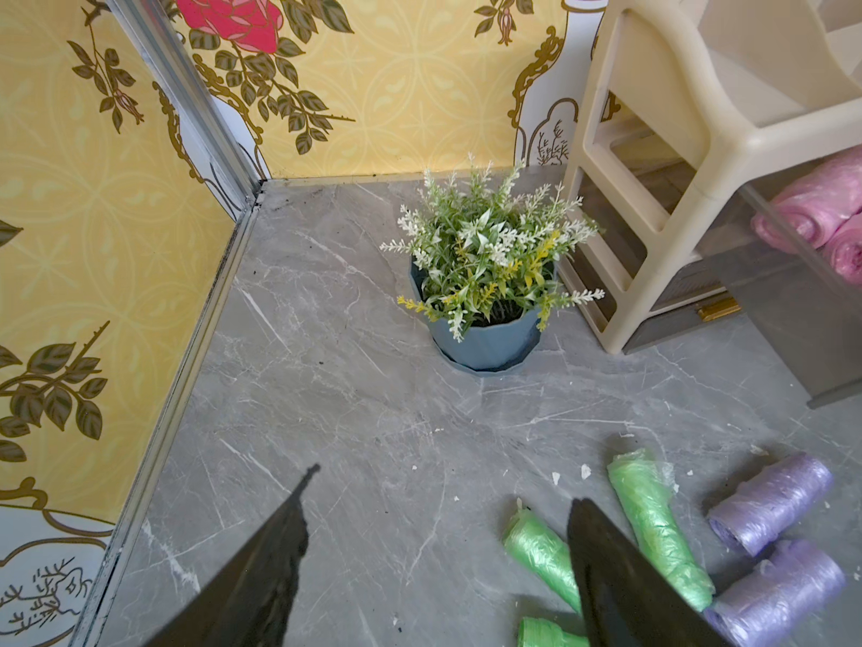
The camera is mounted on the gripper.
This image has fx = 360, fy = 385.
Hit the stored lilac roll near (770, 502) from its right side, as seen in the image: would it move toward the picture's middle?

yes

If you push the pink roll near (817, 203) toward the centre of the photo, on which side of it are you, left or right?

right

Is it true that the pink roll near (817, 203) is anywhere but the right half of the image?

no

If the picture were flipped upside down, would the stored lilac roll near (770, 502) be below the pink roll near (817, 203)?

no

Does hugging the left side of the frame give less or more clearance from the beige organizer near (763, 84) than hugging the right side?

more

